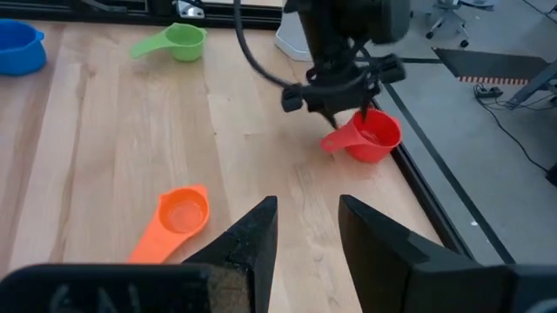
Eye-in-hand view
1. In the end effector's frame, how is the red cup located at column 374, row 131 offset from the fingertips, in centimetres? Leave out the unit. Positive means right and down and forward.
(15.5, 7.3, 38.3)
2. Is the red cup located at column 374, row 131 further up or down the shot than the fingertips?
up
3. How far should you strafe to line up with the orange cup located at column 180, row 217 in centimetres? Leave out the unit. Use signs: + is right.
-13.5
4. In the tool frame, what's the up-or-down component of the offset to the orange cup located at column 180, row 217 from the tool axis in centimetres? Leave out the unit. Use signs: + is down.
13.6
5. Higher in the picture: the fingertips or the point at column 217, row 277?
the fingertips
